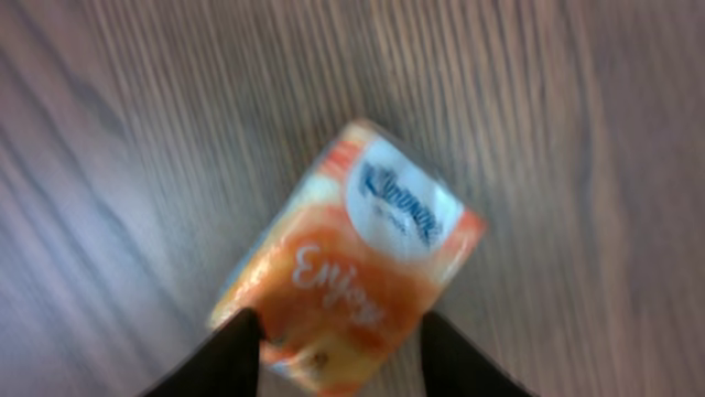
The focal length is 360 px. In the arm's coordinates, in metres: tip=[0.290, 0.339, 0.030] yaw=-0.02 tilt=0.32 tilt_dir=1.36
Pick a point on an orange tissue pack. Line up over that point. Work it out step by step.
Orange tissue pack: at (353, 259)
Spot straight below the gripper: (348, 324)
Gap right in the picture ≈ 0.001 m
Gap up in the picture ≈ 0.018 m
Picture right, in the arm's axes = (cos(yaw), sin(yaw)) = (cos(-0.02), sin(-0.02)) = (1.000, -0.020)
Picture up, in the arm's axes = (-sin(yaw), cos(yaw)) = (0.020, 1.000)
Move = gap right * picture right + gap up * picture up = 0.001 * (1.000, -0.020) + 0.018 * (0.020, 1.000) = (0.001, 0.018) m
New position = tip + move = (0.290, 0.339) + (0.001, 0.018) = (0.291, 0.357) m
Distance to move = sqrt(0.001^2 + 0.018^2) = 0.018 m
Lined up before moving (within 0.02 m)? 0.018 < 0.02, so yes
